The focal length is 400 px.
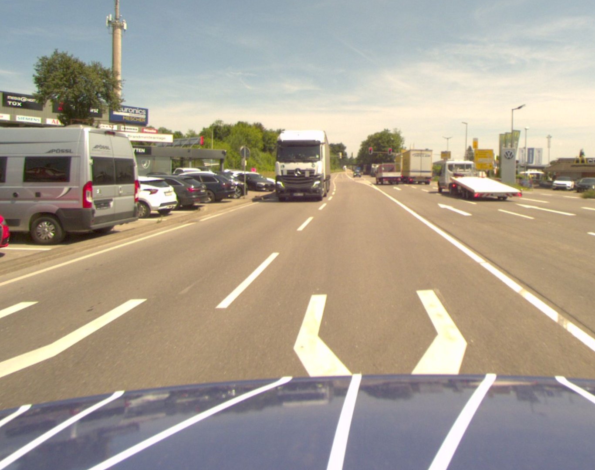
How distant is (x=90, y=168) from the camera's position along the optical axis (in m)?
9.68

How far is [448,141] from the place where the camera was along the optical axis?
236 feet

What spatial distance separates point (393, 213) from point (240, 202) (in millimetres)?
9719

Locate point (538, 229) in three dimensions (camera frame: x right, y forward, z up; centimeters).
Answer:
(637, 968, 10)

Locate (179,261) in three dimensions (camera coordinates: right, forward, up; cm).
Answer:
(-218, 828, -44)

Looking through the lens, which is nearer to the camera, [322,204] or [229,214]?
[229,214]

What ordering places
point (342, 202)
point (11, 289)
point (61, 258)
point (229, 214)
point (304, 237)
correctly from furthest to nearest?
point (342, 202) → point (229, 214) → point (304, 237) → point (61, 258) → point (11, 289)

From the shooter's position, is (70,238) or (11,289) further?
(70,238)

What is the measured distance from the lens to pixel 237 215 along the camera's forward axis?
635 inches

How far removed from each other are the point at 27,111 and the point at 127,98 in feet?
61.9

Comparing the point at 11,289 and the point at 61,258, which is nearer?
the point at 11,289

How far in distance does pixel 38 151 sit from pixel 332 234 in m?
6.99

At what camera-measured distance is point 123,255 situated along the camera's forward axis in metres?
9.04

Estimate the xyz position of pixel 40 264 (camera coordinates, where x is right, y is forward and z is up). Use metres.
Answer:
(-4.57, 8.21, -0.44)

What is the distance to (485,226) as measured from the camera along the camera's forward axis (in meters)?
10.6

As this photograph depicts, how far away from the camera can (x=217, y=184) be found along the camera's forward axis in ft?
65.5

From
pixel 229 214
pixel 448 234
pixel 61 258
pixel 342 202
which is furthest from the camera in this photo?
pixel 342 202

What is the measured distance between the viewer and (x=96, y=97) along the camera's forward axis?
55.7m

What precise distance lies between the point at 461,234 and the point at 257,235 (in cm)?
528

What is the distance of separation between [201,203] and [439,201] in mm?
11442

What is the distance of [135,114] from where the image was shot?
79.1m

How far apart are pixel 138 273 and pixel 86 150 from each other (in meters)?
3.94

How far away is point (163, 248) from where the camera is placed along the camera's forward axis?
9.62m
